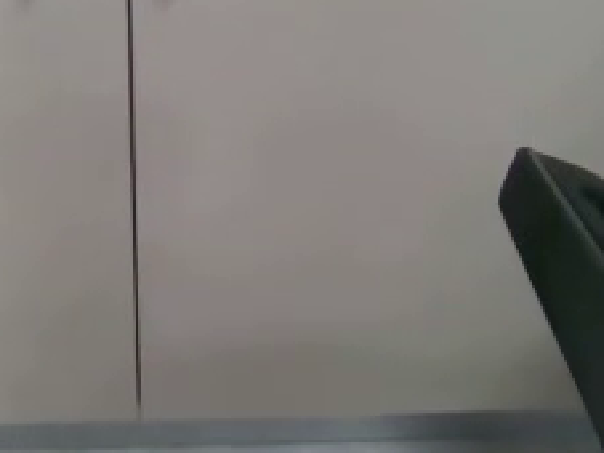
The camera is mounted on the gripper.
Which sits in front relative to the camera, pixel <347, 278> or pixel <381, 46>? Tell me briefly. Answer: That would be pixel <381, 46>.
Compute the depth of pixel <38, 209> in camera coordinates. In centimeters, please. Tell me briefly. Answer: Its depth is about 60.0cm.
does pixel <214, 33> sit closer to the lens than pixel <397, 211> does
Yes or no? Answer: yes
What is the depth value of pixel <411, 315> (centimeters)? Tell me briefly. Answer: It's about 74.4cm away.
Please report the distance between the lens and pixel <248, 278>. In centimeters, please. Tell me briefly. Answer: 68.4cm from the camera.
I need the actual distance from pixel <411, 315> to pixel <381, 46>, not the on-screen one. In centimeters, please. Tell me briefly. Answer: Close to 26.1cm.
